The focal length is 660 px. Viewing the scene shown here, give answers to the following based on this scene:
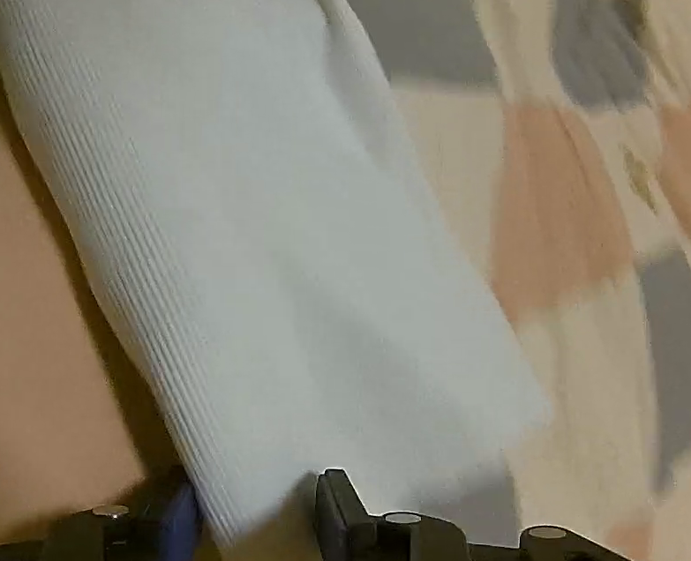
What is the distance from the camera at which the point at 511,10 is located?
0.41 meters

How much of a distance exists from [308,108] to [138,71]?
64 millimetres

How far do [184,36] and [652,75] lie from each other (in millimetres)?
505

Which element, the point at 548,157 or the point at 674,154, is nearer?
the point at 548,157

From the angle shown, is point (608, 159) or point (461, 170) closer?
point (461, 170)

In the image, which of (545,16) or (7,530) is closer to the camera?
(7,530)

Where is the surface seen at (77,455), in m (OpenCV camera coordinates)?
(-0.057, 0.037, 0.128)

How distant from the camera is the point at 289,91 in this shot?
0.679ft

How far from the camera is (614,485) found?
296mm

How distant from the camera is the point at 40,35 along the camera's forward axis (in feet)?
0.47

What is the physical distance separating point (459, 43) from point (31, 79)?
24.8 cm

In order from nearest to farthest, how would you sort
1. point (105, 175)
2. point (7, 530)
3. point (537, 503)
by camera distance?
point (7, 530), point (105, 175), point (537, 503)

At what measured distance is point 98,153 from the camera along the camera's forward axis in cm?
14.2

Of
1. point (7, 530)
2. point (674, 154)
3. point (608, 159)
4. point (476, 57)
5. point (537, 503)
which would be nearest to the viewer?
point (7, 530)

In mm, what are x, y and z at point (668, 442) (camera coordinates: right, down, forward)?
(193, 90, 343)

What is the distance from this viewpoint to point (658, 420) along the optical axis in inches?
13.38

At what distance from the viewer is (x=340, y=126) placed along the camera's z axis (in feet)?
0.71

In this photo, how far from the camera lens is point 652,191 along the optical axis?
18.72 inches

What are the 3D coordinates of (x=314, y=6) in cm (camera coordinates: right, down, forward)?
(-0.9, -10.3, 22.9)

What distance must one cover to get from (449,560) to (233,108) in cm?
13.9

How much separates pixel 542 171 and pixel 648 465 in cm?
17.0

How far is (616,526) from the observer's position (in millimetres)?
288

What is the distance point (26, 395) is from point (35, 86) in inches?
2.95
